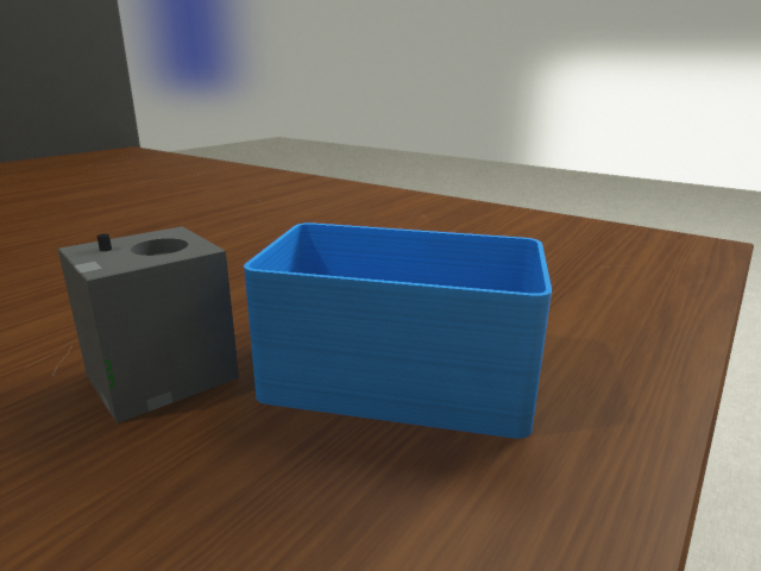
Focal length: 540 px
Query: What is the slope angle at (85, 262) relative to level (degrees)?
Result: 0
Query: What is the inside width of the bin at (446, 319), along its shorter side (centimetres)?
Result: 7.6
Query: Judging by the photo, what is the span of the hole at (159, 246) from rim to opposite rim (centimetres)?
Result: 2.7
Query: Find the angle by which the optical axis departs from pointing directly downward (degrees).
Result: 68
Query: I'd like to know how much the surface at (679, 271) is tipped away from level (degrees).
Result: 0
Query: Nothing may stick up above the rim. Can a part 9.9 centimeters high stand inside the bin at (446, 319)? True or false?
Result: False.
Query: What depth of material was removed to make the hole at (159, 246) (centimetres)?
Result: 0.8
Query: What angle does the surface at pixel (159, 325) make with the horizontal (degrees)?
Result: 90
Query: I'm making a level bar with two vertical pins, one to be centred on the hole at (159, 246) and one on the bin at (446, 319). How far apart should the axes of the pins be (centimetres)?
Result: 11.9
